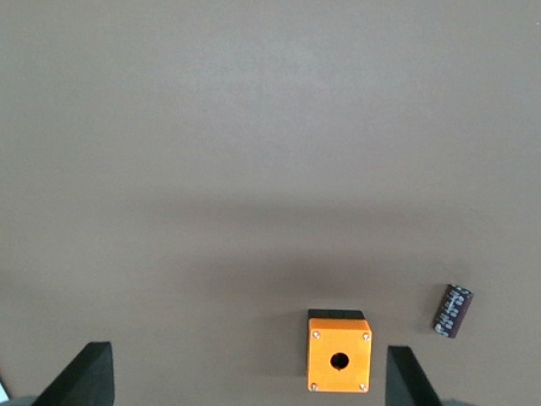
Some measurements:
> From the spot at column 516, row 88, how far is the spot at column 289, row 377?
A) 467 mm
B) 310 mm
A
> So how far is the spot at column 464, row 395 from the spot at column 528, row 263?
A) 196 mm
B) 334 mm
A
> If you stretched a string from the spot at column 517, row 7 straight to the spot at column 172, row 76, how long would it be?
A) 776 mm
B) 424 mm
B
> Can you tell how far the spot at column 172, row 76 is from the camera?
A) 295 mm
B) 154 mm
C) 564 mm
C
